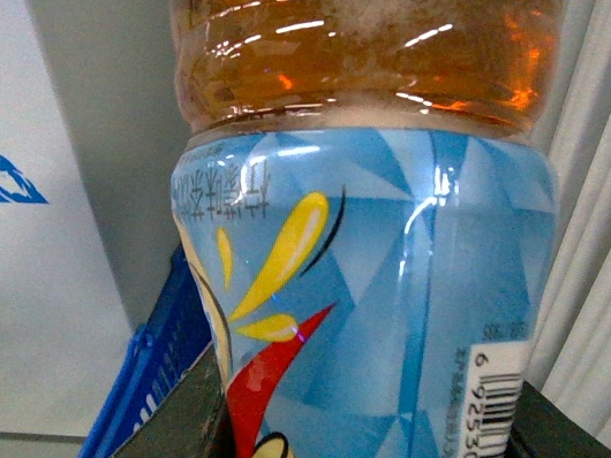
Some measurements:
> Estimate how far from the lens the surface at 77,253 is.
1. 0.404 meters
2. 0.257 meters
1
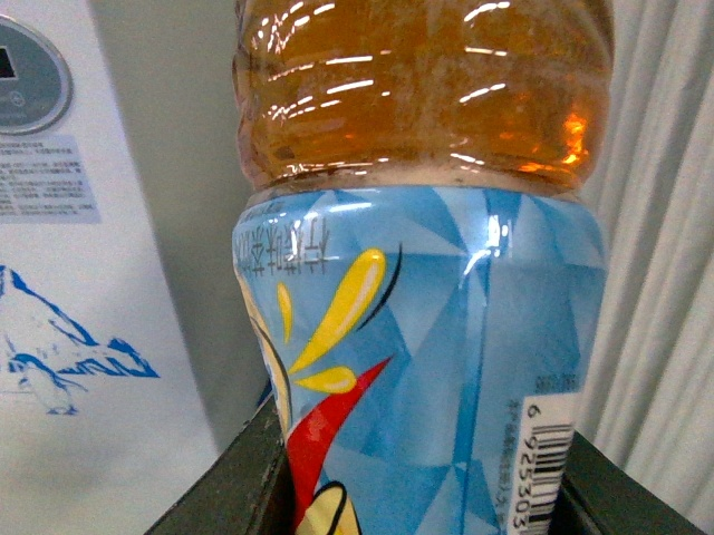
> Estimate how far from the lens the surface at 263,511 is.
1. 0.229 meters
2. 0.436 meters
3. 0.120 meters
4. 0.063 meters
4
